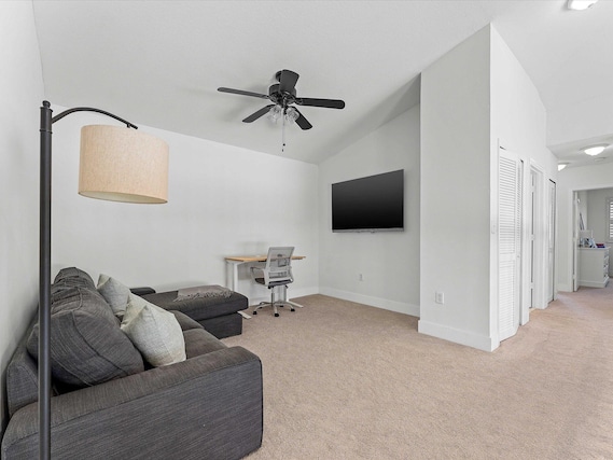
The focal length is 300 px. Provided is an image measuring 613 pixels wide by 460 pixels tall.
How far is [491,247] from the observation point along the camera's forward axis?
285 cm

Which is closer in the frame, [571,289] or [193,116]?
[193,116]

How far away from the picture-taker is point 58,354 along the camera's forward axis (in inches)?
46.7

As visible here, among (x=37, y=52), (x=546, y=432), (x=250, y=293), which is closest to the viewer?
(x=546, y=432)

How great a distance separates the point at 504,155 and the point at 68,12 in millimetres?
3983

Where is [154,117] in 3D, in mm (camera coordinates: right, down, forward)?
(-1837, -1361, 3752)

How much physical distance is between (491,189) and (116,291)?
346cm

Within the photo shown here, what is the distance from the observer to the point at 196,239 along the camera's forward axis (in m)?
4.34

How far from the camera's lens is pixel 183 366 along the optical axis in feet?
4.61

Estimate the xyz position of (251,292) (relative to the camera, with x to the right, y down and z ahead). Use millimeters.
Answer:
(-863, 992, 4834)

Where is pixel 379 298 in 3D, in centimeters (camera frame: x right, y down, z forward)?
(114, 107, 464)

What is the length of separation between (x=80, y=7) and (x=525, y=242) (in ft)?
15.8

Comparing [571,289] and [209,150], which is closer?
[209,150]

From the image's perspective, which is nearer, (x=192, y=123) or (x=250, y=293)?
(x=192, y=123)

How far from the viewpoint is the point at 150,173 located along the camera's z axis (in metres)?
1.06

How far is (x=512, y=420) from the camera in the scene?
1789 millimetres

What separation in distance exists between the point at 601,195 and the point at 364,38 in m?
8.46

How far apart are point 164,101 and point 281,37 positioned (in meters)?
1.58

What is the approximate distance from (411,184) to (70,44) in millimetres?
3918

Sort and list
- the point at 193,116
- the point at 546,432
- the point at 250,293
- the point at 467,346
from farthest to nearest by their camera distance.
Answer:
the point at 250,293 > the point at 193,116 > the point at 467,346 > the point at 546,432

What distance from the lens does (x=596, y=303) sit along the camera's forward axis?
179 inches

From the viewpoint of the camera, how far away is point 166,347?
5.03 ft

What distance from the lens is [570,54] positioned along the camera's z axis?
3.18m
